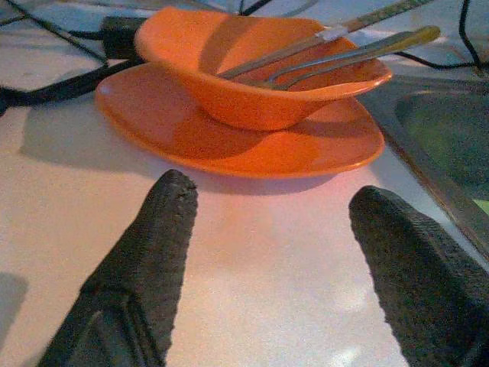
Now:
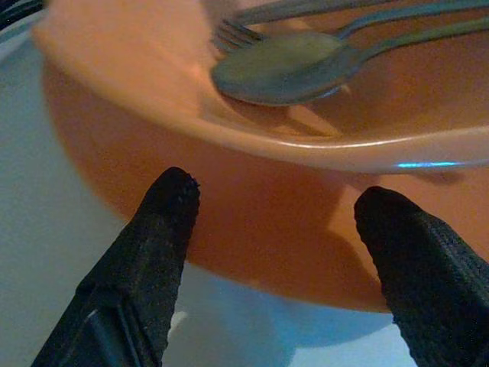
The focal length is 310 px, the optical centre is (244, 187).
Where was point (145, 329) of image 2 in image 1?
on the gripper
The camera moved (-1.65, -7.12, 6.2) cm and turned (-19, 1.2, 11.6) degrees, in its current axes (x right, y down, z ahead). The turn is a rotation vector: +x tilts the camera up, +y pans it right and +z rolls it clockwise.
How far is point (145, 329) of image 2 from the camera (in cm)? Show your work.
Same point in image 1: it moves with the camera, so can't triangulate
Depth ~ 6.3 cm
